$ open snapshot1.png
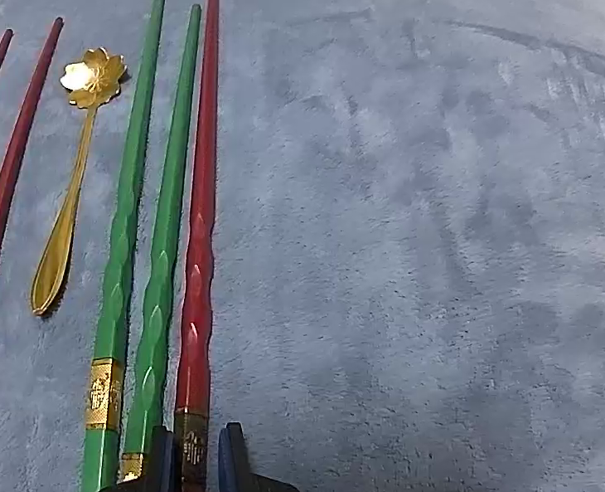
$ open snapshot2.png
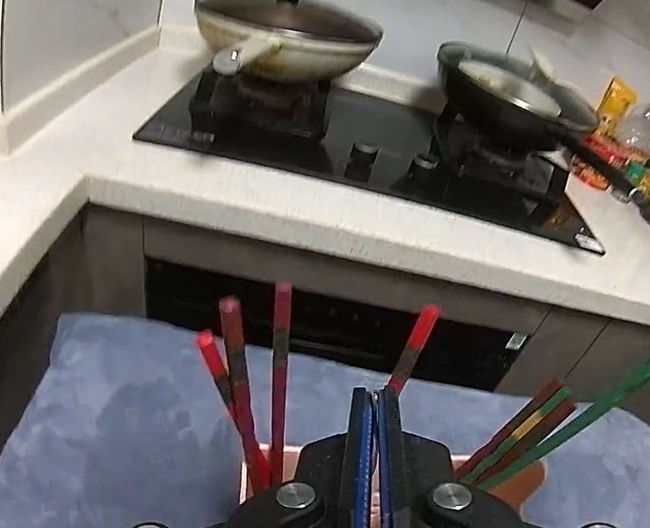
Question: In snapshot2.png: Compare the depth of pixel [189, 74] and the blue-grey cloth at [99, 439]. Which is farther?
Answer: Pixel [189, 74]

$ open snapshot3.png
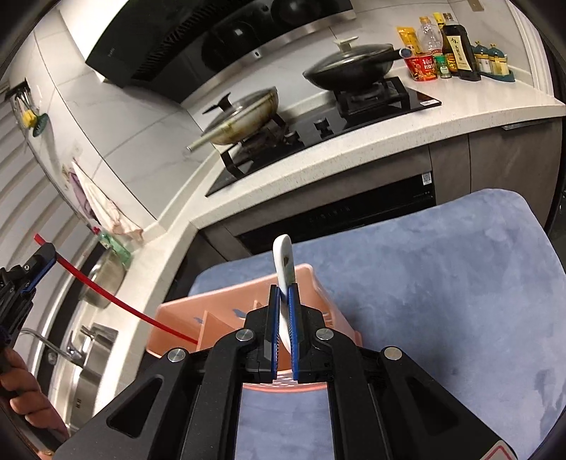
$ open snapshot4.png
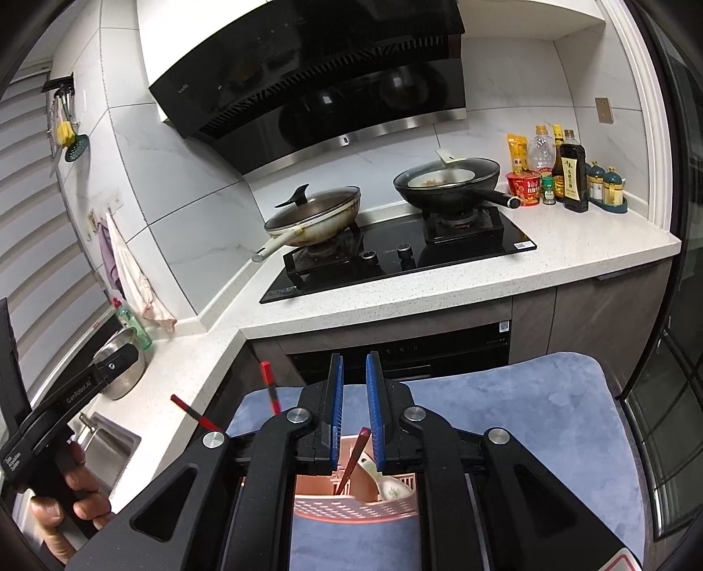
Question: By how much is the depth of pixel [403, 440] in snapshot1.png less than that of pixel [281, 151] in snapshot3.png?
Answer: 18.8 in

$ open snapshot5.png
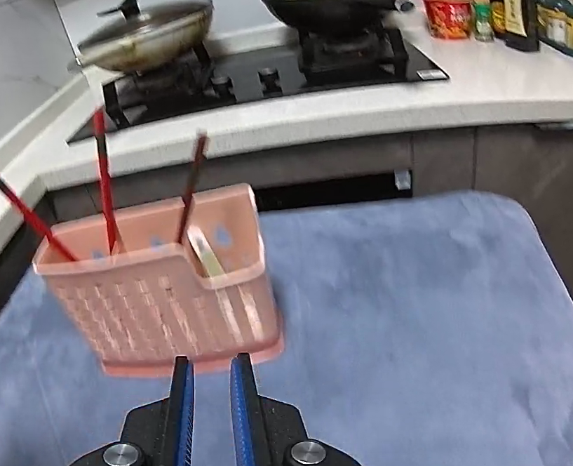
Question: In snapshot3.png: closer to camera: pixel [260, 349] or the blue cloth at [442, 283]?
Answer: Pixel [260, 349]

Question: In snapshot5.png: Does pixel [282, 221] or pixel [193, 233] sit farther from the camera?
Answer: Pixel [282, 221]

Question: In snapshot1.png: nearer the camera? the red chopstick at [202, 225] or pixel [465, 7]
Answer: The red chopstick at [202, 225]

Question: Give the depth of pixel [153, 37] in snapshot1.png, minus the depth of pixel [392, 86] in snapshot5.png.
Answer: -20.5 in

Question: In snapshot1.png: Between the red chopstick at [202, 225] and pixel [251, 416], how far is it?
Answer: Around 2.4 in

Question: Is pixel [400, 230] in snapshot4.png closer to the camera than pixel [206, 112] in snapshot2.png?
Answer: No

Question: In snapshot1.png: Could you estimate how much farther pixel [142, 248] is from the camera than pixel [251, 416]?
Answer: Around 1.1 in

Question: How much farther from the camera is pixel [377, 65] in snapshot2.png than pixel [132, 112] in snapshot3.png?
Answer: 16.1 in

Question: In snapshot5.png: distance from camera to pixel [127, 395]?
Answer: Around 14.7 in

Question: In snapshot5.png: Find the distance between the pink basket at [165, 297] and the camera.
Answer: Around 13.0 in

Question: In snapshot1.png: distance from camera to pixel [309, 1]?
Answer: Around 8.9 in

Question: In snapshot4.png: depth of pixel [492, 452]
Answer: Around 2.3 in

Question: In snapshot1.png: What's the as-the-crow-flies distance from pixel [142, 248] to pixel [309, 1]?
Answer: Around 5.9 in

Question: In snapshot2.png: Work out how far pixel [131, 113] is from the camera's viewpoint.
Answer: Around 27.4 in

